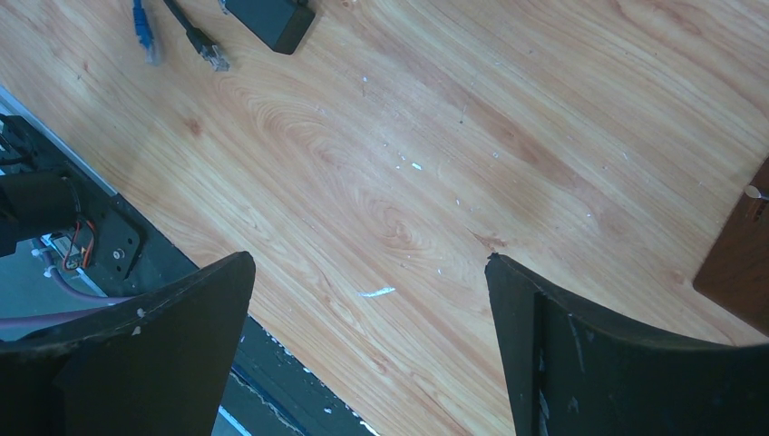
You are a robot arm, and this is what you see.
For alignment with the black power adapter, the direction of travel is left.
